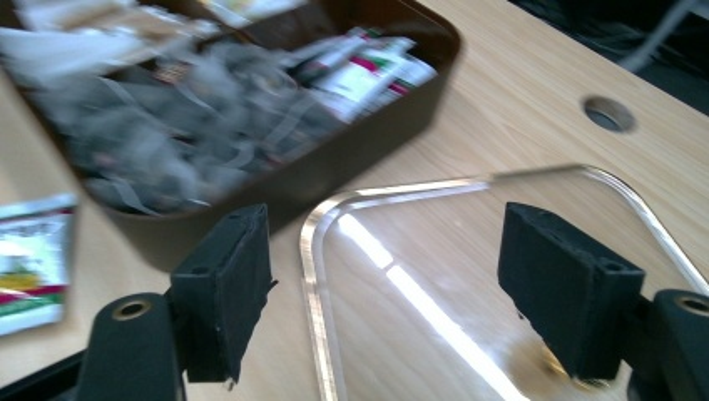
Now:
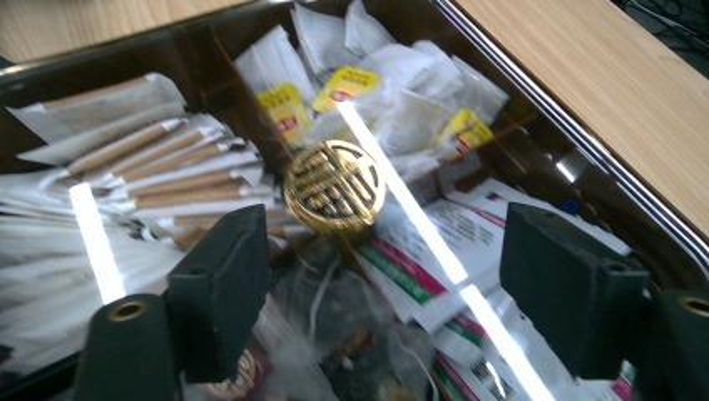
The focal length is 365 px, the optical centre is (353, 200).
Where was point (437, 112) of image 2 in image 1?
out of view
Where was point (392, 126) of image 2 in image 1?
out of view
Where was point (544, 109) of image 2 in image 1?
out of view
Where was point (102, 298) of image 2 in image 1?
[93, 58]
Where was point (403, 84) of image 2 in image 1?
out of view
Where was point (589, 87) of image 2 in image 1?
out of view
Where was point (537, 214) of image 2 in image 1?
on the gripper
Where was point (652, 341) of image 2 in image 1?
on the gripper
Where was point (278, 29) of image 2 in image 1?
out of view
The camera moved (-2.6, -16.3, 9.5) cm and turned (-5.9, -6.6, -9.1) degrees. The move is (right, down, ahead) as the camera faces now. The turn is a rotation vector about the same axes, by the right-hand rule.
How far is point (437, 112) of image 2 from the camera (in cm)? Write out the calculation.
In image 1: out of view, so can't triangulate
Estimated depth ≈ 18.0 cm
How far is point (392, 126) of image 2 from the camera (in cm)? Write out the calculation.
In image 1: out of view, so can't triangulate
Estimated depth ≈ 17.7 cm
